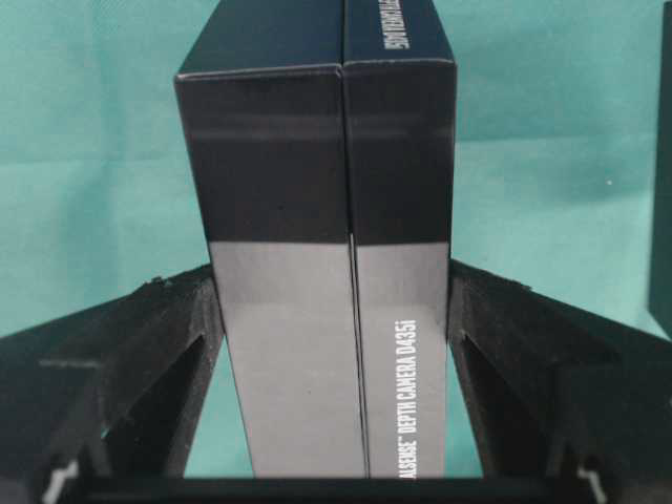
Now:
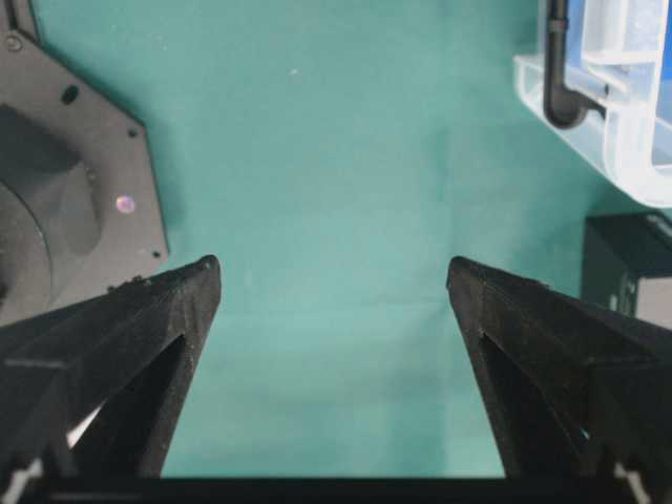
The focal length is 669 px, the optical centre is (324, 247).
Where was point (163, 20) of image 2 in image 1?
out of view
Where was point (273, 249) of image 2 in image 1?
out of view
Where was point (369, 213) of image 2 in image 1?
out of view
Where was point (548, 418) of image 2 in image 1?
on the gripper
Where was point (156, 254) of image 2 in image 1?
out of view
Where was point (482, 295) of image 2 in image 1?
on the gripper
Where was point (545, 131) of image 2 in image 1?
out of view
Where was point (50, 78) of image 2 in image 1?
out of view
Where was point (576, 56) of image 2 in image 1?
out of view
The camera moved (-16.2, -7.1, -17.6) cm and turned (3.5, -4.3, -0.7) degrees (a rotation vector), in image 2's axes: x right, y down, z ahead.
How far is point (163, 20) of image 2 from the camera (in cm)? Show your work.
Match in image 1: out of view, so can't triangulate
Depth by eye ≈ 38.1 cm
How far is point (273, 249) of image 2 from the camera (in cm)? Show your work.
Match in image 1: out of view, so can't triangulate
Depth by eye ≈ 44.3 cm
